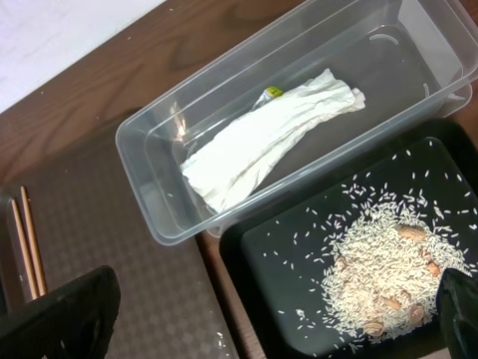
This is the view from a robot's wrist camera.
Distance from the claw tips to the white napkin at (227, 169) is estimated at 26.4 centimetres.
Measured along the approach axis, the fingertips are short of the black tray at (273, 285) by 21.0 centimetres.
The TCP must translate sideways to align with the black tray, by 0.2 centimetres left.
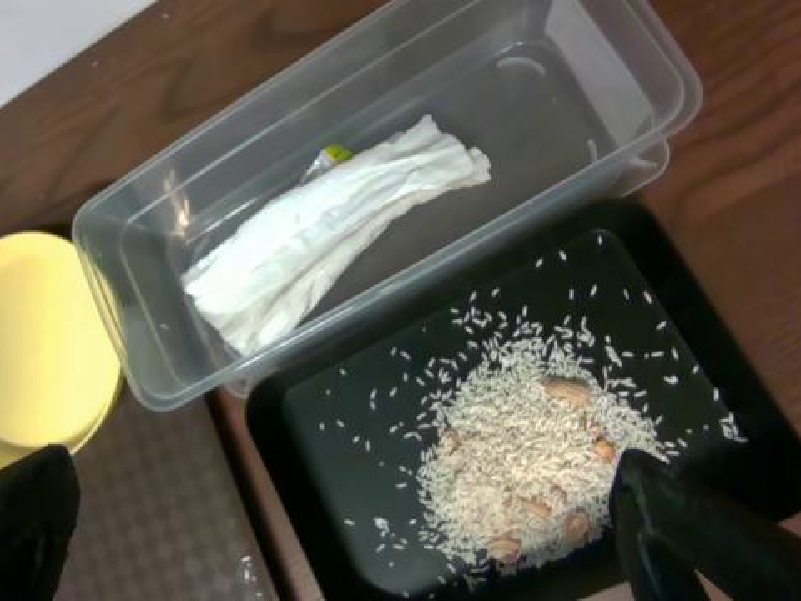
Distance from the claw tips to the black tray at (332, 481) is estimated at 28.5 centimetres.
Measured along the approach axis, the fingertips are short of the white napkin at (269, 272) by 25.2 centimetres.
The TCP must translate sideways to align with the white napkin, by 4.5 centimetres left.
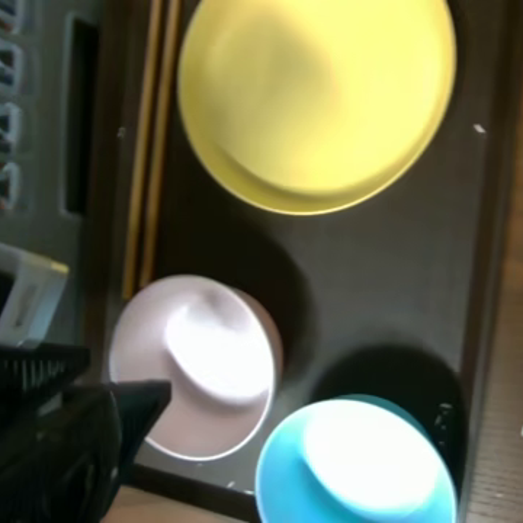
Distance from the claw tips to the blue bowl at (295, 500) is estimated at 24.7 centimetres.
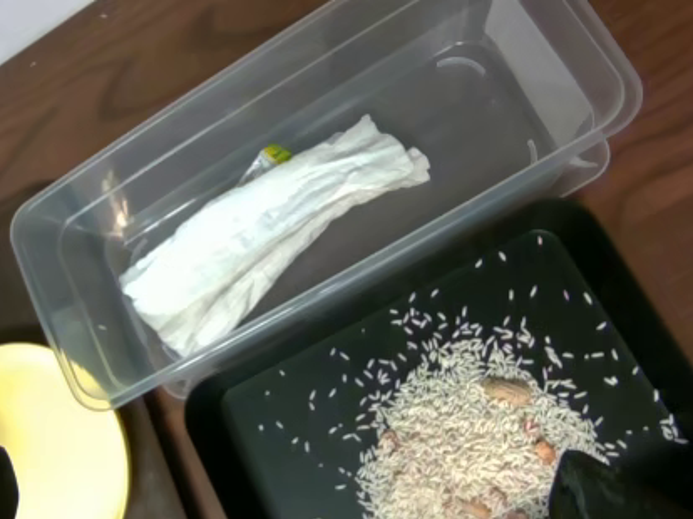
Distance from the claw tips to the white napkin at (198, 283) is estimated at 26.4 centimetres.
